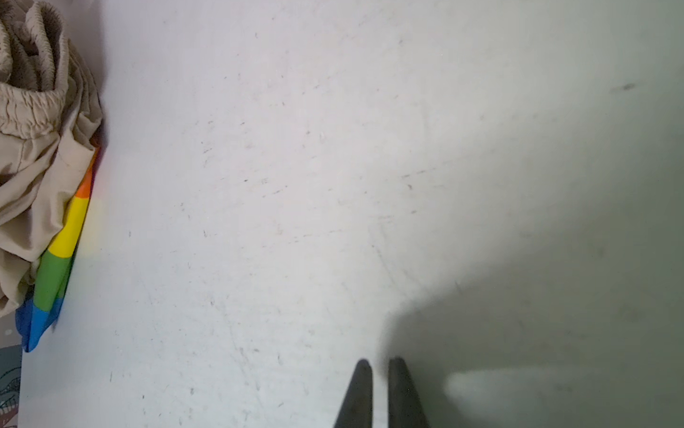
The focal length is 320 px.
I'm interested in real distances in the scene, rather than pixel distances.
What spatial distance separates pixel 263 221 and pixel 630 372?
0.127 m

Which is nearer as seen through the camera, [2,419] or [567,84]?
[567,84]

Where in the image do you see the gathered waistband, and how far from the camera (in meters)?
(10, 103), 0.293 meters

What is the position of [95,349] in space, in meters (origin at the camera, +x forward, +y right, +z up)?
(0.306, -0.205, -0.106)

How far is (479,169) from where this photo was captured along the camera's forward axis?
8.0 centimetres

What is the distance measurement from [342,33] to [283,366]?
0.121 meters

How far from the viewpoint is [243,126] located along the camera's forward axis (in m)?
0.157

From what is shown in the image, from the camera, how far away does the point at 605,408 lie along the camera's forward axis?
63 mm

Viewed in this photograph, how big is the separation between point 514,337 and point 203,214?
158mm

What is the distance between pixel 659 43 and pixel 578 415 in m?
0.075

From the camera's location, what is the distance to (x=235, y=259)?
0.520ft

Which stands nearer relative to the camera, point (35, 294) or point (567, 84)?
point (567, 84)

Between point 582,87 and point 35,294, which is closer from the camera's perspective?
point 582,87

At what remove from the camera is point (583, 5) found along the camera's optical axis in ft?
0.209

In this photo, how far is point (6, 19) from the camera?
308 mm

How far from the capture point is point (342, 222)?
11.3 centimetres

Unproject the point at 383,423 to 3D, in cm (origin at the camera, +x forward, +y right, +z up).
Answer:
(10.3, 1.4, -6.0)

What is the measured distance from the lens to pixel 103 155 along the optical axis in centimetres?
32.0
